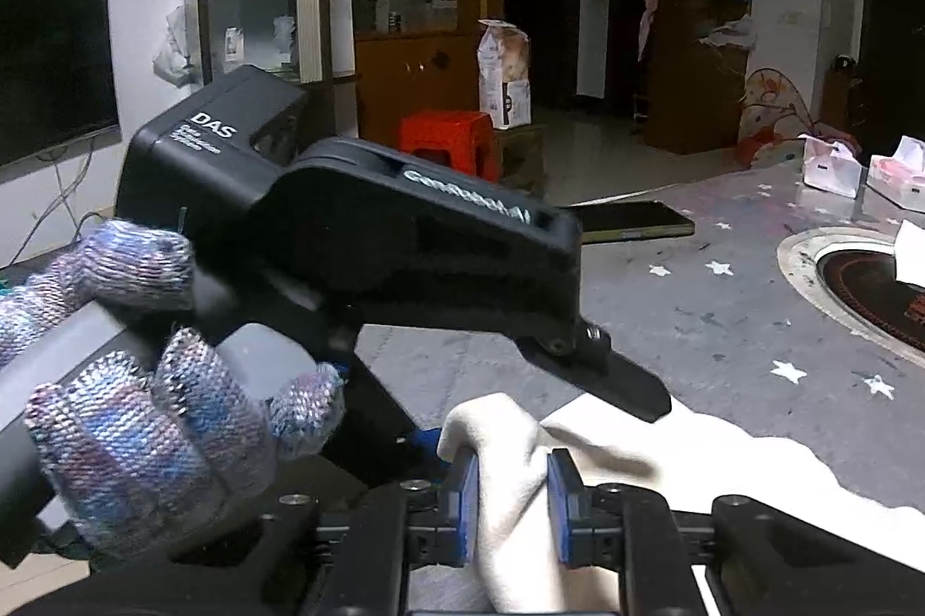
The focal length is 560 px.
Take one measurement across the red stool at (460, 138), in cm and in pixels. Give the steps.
Real size: about 38.7 cm
Endpoints: (400, 121), (495, 149)
Size in pixels = sqrt((495 - 400)^2 + (149 - 121)^2) = 99 px
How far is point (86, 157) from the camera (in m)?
1.46
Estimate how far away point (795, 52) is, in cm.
340.5
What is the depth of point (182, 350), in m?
0.11
